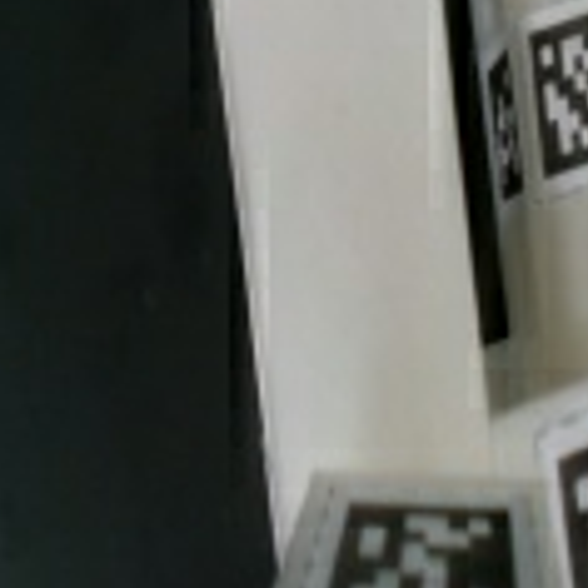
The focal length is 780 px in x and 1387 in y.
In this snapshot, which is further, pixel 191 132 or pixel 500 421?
pixel 191 132

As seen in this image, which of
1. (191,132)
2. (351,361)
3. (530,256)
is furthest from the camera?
(191,132)

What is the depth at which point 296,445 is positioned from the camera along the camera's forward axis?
0.11 meters

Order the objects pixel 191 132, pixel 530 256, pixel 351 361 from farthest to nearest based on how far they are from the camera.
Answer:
pixel 191 132, pixel 530 256, pixel 351 361

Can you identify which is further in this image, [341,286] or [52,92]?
[52,92]

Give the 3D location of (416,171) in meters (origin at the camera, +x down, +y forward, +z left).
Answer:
(-0.009, 0.108, -0.017)

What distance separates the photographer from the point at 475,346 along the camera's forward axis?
10.8cm

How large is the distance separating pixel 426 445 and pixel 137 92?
0.12m

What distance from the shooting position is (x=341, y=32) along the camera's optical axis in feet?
0.35

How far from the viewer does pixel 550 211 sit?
0.598 ft

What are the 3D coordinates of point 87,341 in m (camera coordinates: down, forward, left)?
(0.007, 0.202, 0.052)

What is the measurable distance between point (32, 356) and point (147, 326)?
0.03 meters

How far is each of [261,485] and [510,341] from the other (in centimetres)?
7.0

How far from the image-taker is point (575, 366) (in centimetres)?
17.9

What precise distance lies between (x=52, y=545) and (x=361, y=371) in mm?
119

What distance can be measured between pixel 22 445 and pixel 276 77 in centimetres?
11.9

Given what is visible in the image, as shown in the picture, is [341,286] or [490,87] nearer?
[341,286]

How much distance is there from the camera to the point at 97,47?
0.672 ft

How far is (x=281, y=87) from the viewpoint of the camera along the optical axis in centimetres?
10.7

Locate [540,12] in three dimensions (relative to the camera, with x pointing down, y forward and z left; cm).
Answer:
(-3.7, 18.3, -5.8)

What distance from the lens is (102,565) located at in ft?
0.66

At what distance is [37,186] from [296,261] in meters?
0.12

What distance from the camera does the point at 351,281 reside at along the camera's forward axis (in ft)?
0.35
